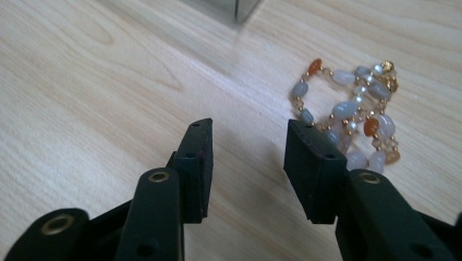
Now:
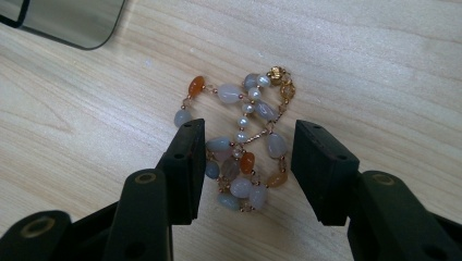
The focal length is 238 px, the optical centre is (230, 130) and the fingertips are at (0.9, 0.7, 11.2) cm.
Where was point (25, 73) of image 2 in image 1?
[152, 36]
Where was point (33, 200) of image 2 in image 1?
[117, 155]
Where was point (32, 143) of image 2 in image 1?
[136, 95]
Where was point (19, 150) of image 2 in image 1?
[119, 100]
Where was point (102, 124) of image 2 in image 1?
[216, 88]
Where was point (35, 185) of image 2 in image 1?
[125, 138]
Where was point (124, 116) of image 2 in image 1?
[240, 85]
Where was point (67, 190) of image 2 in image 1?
[159, 148]
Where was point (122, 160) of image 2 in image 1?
[230, 124]
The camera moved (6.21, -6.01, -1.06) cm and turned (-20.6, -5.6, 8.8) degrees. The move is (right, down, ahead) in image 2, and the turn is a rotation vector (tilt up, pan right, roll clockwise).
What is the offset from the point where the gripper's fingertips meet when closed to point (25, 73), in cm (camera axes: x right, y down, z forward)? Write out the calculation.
Match in image 1: (152, 36)
Lens distortion: small
Corrected for the turn = (152, 36) rotated by (20.6, 5.6, -8.8) degrees = (139, -63)
Shift in y = -63 − 73 = -136 px
Pixels from centre = -63 − 130 = -193 px
Depth = (focal length × move down − pixels from centre × move ahead) ÷ shift = (238 × (-6.01) − (-193) × (-1.06)) ÷ (-136) = (-1430.38 − 204.58) ÷ (-136) = -1634.96 ÷ (-136) = 12.0 cm
Right of the camera = (x − centre x) × depth ÷ focal length = (25 − 230) × 12.0 ÷ 238 = -10.3 cm
Down from the camera = (y − centre y) × depth ÷ focal length = (73 − 130) × 12.0 ÷ 238 = -2.9 cm
From the fingertips = (right, down, depth) − fingertips = (-10.3, -2.9, 12.0) − (0.9, 0.7, 11.2) = (-11.2, -3.6, 0.8) cm
Would closing now pinch that exact spot? no
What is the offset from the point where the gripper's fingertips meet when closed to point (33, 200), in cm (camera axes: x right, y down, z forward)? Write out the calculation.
Match in image 1: (117, 155)
Lens distortion: small
Corrected for the turn = (117, 155) rotated by (20.6, 5.6, -8.8) degrees = (141, 84)
Shift in y = 84 − 200 = -116 px
Pixels from centre = 84 − 130 = -46 px
Depth = (focal length × move down − pixels from centre × move ahead) ÷ shift = (238 × (-6.01) − (-46) × (-1.06)) ÷ (-116) = (-1430.38 − 48.76) ÷ (-116) = -1479.14 ÷ (-116) = 12.8 cm
Right of the camera = (x − centre x) × depth ÷ focal length = (33 − 230) × 12.8 ÷ 238 = -10.6 cm
Down from the camera = (y − centre y) × depth ÷ focal length = (200 − 130) × 12.8 ÷ 238 = 3.8 cm
From the fingertips = (right, down, depth) − fingertips = (-10.6, 3.8, 12.8) − (0.9, 0.7, 11.2) = (-11.5, 3.1, 1.6) cm
Would closing now pinch that exact spot? no
